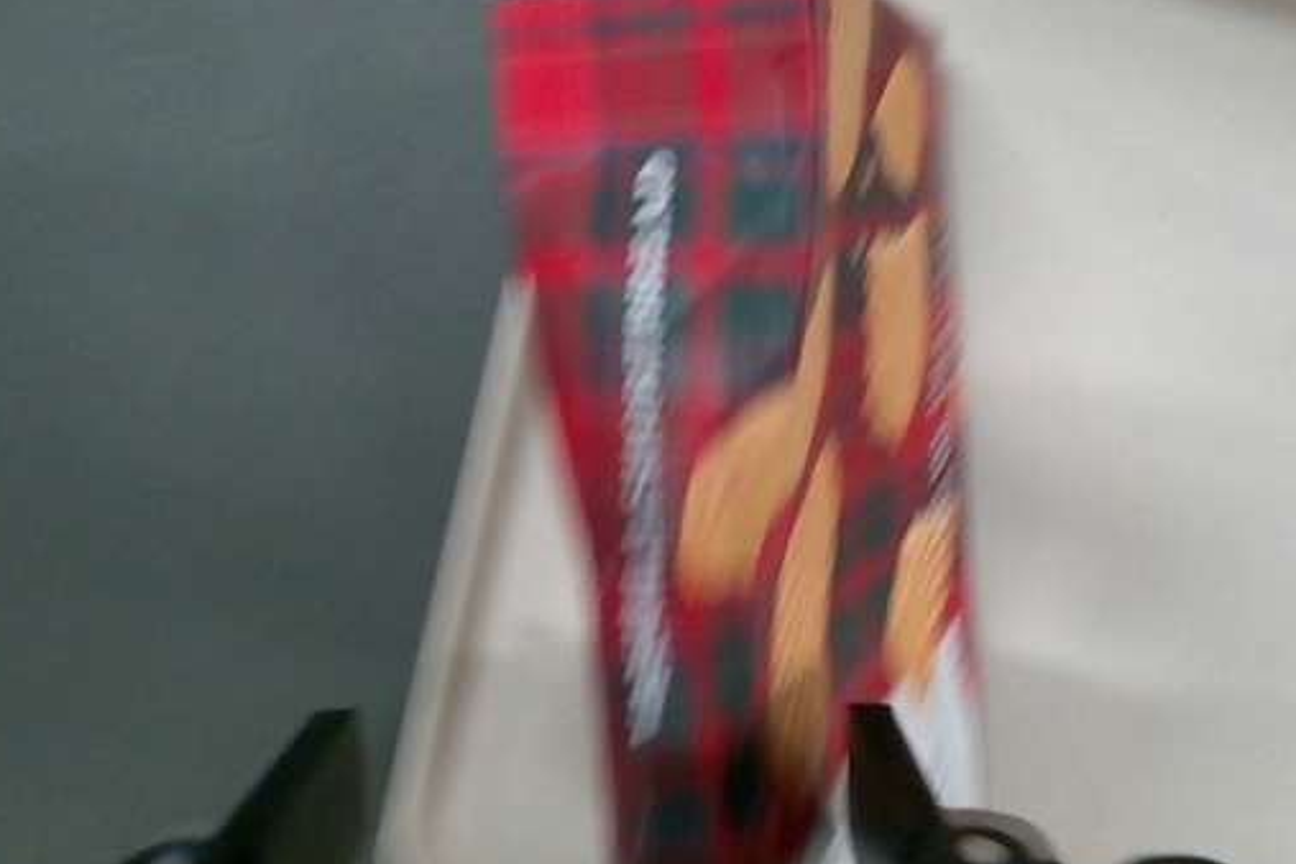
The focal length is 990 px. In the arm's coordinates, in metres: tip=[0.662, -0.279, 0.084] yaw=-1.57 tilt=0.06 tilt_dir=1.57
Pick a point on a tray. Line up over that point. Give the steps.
Tray: pixel (1177, 292)
Going straight down, the gripper lands at: (595, 727)
Gap right in the picture: about 0.120 m
Gap up in the picture: about 0.066 m
Picture right, in the arm's axes = (cos(yaw), sin(yaw)) = (cos(-1.57), sin(-1.57)) = (0.001, -1.000)
Picture up, in the arm's axes = (-sin(yaw), cos(yaw)) = (1.000, 0.001)
Move = gap right * picture right + gap up * picture up = 0.120 * (0.001, -1.000) + 0.066 * (1.000, 0.001) = (0.066, -0.120) m
Goal = tip + move = (0.662, -0.279) + (0.066, -0.120) = (0.728, -0.399) m
Length of the move = sqrt(0.066^2 + (-0.120)^2) = 0.137 m
Lined up already (within 0.02 m)? 0.137 >= 0.02, so no
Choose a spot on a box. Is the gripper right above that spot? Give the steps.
Box: pixel (750, 423)
Going straight down, the gripper lands at: (595, 727)
Gap right in the picture: about 0.024 m
Gap up in the picture: about 0.054 m
Picture right, in the arm's axes = (cos(yaw), sin(yaw)) = (cos(-1.57), sin(-1.57)) = (0.001, -1.000)
Picture up, in the arm's axes = (-sin(yaw), cos(yaw)) = (1.000, 0.001)
Move = gap right * picture right + gap up * picture up = 0.024 * (0.001, -1.000) + 0.054 * (1.000, 0.001) = (0.054, -0.024) m
Goal = tip + move = (0.662, -0.279) + (0.054, -0.024) = (0.716, -0.303) m
Length of the move = sqrt(0.054^2 + (-0.024)^2) = 0.059 m
Lined up (within 0.02 m)? 0.059 >= 0.02, so no
